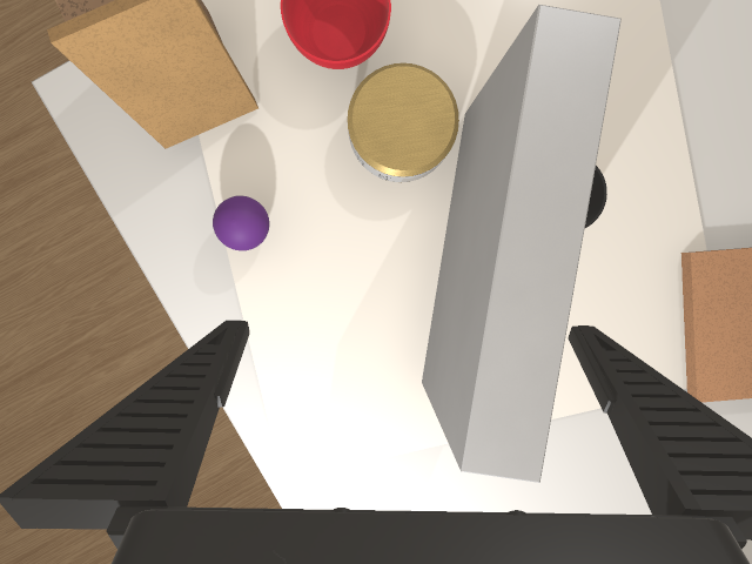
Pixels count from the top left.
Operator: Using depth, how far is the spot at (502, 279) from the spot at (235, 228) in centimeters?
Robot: About 20.7 cm.
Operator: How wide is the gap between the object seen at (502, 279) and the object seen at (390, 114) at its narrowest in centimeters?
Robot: About 0.8 cm.
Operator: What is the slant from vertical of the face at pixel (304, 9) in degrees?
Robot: About 38°.
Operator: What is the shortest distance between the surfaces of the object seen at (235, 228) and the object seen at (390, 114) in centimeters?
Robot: About 8.4 cm.
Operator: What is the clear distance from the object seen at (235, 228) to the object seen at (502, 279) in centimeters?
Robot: About 14.1 cm.
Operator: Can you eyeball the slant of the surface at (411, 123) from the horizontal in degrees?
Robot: About 0°.
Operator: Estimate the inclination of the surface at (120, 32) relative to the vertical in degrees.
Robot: About 17°.
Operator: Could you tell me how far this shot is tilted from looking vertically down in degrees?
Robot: About 3°.
